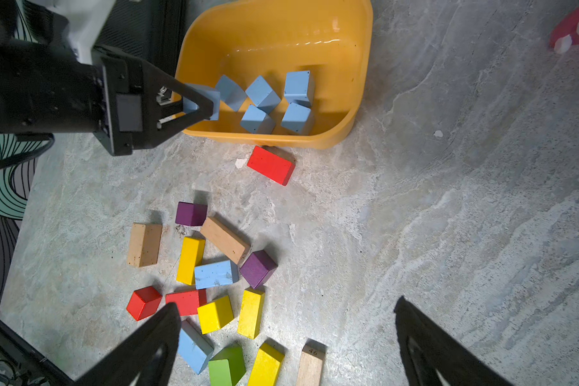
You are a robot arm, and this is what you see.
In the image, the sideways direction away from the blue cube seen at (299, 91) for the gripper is left.
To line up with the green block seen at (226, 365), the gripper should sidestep left.
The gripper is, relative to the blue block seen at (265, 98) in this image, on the right.
